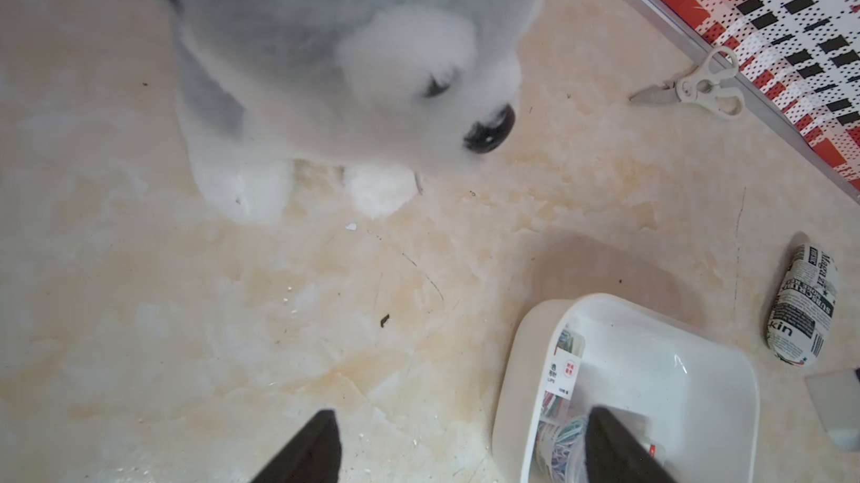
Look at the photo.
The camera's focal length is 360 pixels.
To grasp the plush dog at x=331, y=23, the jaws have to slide left.
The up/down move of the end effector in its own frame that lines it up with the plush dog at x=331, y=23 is 9.0 cm up.
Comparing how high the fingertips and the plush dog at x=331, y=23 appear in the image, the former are lower.
